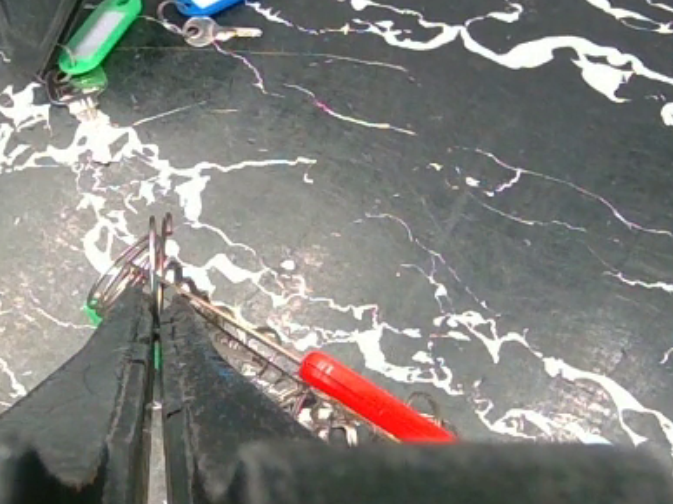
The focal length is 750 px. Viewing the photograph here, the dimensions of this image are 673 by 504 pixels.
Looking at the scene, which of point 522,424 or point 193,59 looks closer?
point 522,424

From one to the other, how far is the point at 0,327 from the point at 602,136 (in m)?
0.227

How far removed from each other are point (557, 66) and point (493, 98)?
0.029 meters

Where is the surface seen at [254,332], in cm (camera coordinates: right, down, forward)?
(-2.8, 2.7, 25.3)

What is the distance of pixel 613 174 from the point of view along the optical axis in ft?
0.951

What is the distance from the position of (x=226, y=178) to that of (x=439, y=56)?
0.098 metres

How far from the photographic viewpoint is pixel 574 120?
299 millimetres

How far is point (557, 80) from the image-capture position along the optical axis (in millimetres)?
306

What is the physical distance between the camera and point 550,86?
1.001 ft

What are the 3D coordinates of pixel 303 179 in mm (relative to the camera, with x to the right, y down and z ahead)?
(-13, -27, 281)

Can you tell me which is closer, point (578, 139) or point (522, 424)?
point (522, 424)

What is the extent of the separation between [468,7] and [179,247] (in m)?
0.156

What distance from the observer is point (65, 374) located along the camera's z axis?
93mm

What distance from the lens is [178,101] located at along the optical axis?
11.54 inches

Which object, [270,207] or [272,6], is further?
[272,6]

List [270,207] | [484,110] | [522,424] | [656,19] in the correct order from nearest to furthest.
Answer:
1. [522,424]
2. [270,207]
3. [484,110]
4. [656,19]

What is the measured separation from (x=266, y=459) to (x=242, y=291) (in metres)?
0.227

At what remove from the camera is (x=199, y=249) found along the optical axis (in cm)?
26.7

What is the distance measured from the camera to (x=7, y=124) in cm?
28.4

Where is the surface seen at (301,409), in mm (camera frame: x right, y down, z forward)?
(-12, 50, 245)

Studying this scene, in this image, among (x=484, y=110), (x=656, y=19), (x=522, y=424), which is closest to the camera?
(x=522, y=424)

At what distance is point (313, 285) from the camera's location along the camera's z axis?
0.264 metres

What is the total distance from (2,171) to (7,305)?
5.7 cm
